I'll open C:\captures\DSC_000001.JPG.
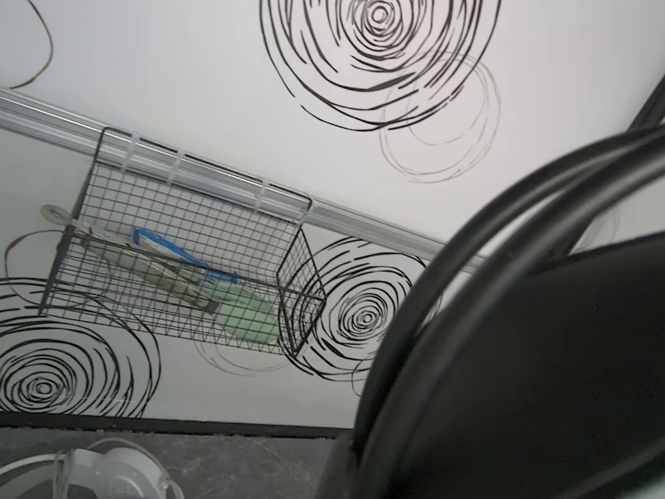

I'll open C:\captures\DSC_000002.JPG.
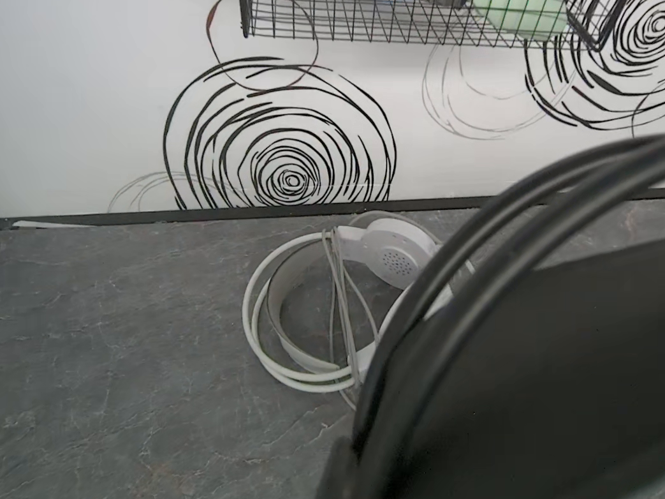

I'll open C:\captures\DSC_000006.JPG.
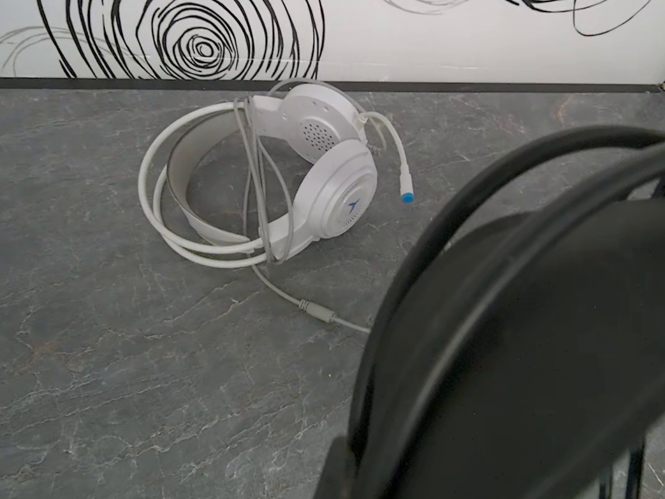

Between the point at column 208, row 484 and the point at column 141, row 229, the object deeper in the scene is the point at column 141, row 229.
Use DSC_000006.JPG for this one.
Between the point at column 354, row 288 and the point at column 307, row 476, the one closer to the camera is the point at column 307, row 476.
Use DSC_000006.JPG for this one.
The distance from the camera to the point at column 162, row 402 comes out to 36.0 centimetres.
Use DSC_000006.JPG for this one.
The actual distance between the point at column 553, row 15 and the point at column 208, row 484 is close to 64.5 centimetres.
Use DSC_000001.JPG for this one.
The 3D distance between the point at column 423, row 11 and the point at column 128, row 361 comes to 65.2 centimetres.
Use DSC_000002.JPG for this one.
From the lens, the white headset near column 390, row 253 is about 48.3 centimetres away.
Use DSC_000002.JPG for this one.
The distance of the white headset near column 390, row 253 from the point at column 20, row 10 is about 44.8 centimetres.
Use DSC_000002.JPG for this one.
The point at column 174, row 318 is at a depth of 50.5 centimetres.
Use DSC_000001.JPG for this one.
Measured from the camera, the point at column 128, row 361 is 71.2 centimetres away.
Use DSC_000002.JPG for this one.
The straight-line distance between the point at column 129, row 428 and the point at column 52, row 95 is 35.9 centimetres.
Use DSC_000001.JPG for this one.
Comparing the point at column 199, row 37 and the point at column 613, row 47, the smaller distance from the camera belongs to the point at column 199, row 37.
